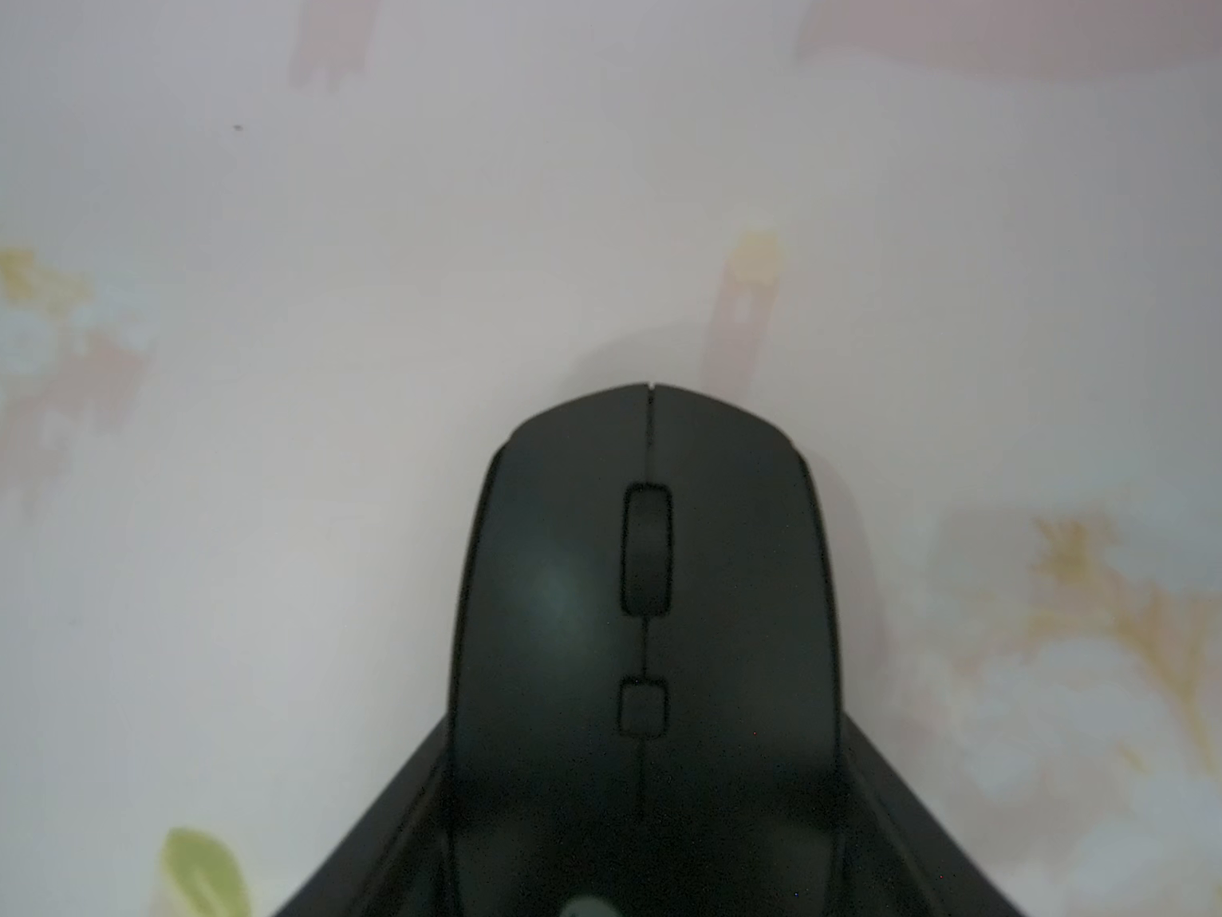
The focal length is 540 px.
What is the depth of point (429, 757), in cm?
8.0
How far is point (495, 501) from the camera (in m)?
0.084
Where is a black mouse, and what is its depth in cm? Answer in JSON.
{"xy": [648, 784], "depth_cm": 7.4}
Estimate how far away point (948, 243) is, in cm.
10.6
